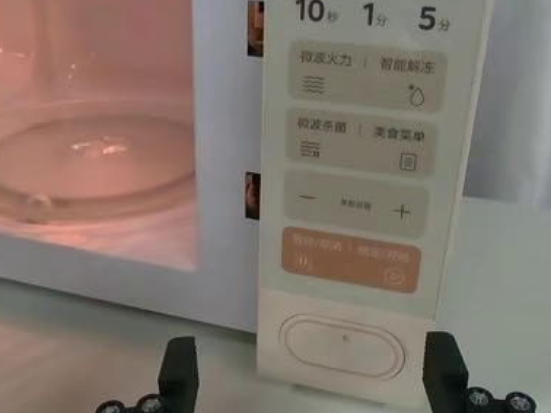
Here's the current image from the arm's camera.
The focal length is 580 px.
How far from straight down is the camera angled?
63 degrees.
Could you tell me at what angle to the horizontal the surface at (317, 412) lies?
0 degrees.
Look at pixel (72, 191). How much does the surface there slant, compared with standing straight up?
88 degrees.
